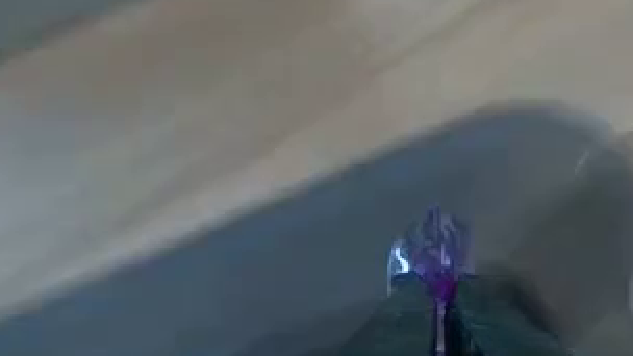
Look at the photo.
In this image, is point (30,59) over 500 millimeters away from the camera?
no
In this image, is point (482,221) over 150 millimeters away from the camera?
yes
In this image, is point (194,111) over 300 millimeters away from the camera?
no
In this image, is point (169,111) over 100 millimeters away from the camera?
yes
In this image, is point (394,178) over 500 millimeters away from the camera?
no
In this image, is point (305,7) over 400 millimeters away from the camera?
no
